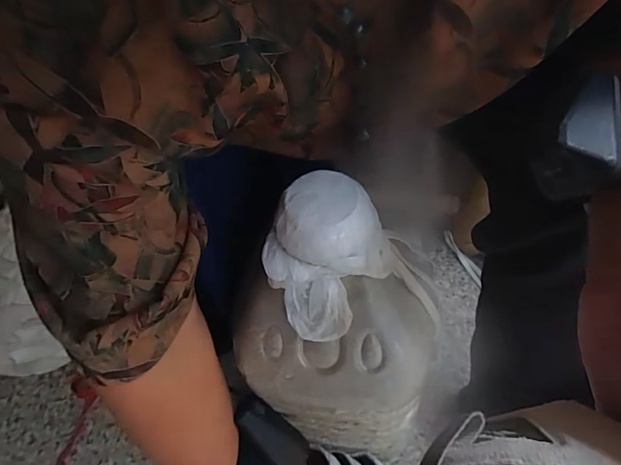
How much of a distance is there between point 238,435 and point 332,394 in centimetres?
9.4

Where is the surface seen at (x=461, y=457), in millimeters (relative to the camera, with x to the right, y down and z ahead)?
(52, 77, 148)

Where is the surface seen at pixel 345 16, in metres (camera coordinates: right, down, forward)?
(0.019, -0.115, 0.209)

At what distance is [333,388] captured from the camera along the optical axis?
327 millimetres

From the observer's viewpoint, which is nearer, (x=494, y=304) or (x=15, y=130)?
(x=15, y=130)

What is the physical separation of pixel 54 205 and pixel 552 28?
0.881ft

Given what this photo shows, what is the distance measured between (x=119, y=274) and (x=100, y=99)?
4.34 inches

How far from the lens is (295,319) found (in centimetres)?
31.6

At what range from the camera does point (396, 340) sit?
0.326 meters

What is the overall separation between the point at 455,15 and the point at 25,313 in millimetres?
661

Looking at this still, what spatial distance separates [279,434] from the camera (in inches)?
14.74

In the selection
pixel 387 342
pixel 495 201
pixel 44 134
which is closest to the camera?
pixel 44 134

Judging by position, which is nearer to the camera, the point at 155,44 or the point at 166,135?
the point at 155,44

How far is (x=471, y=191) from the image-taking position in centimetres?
69.6

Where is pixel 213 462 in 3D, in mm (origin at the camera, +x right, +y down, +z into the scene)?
(-74, 175, 338)

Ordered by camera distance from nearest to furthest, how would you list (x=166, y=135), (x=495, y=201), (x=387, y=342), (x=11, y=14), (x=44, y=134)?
(x=11, y=14), (x=44, y=134), (x=166, y=135), (x=387, y=342), (x=495, y=201)

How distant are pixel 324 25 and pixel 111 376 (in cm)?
25.6

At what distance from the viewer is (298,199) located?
0.288 metres

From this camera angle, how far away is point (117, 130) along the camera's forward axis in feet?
0.674

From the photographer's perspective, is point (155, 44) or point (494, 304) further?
point (494, 304)

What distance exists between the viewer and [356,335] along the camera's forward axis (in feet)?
1.035

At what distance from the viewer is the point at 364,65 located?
0.246 meters

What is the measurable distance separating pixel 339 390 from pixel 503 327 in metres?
0.170
